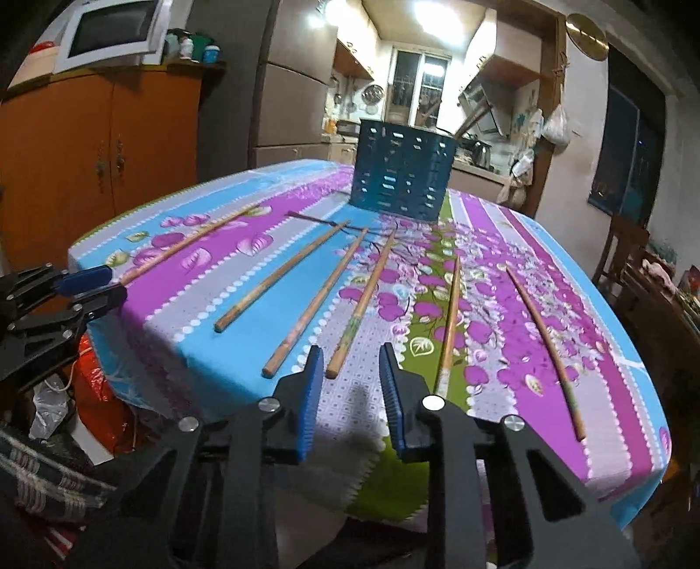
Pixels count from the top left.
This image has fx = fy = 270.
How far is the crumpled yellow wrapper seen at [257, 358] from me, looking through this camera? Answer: This image doesn't seem to have a crumpled yellow wrapper in it.
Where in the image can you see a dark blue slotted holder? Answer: [400, 171]
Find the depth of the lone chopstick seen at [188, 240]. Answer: Close to 25.2 cm.
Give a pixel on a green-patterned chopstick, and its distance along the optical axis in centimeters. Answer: [361, 307], 19.6 cm
